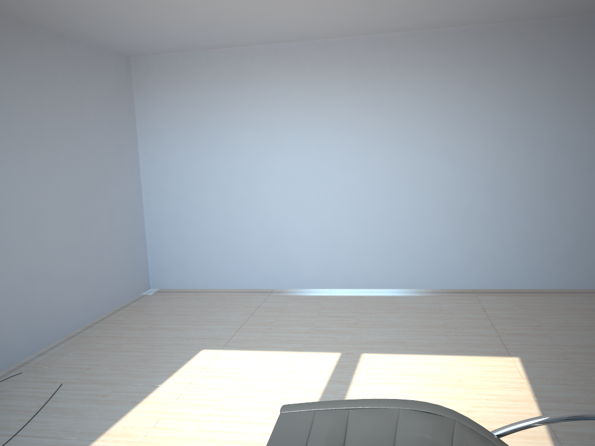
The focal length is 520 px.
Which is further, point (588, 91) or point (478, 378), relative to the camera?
point (588, 91)

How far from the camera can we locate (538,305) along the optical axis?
17.3 feet

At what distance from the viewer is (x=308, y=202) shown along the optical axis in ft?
20.0

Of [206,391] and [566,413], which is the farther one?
[206,391]

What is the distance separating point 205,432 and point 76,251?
9.06 feet

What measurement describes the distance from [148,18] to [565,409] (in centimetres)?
450

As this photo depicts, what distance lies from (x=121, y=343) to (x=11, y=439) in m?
1.63

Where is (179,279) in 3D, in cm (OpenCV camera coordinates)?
(-150, 71, 654)

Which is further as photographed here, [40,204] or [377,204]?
[377,204]

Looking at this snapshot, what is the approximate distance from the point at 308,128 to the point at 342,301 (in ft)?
6.65

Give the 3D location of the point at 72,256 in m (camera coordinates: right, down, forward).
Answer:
(-2.21, 0.33, 5.05)

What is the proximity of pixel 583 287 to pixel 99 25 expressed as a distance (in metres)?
5.67

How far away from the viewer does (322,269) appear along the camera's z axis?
6.18 meters

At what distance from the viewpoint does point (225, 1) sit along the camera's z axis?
4.26 meters

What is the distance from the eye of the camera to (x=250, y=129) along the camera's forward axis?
241 inches

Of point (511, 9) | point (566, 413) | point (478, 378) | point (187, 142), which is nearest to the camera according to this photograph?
point (566, 413)

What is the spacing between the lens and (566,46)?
5378 millimetres

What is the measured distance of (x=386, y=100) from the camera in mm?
5783

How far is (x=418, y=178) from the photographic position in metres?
5.83

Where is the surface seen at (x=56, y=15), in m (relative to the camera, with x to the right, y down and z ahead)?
(-2.07, -1.78, 4.44)

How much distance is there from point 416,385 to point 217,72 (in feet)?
13.9

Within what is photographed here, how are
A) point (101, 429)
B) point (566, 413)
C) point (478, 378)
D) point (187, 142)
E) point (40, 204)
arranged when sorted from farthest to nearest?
point (187, 142) > point (40, 204) > point (478, 378) > point (101, 429) > point (566, 413)

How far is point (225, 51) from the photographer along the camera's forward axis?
238 inches
